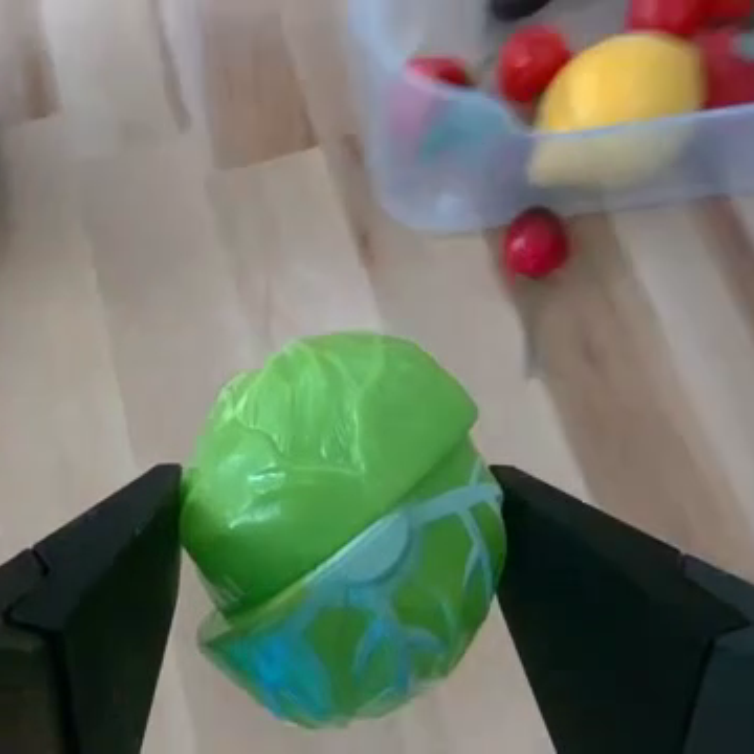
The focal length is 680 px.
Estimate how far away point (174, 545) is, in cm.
9.5
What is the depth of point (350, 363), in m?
0.09
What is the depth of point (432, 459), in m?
0.09
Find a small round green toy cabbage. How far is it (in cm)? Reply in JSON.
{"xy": [344, 526], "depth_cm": 8.4}
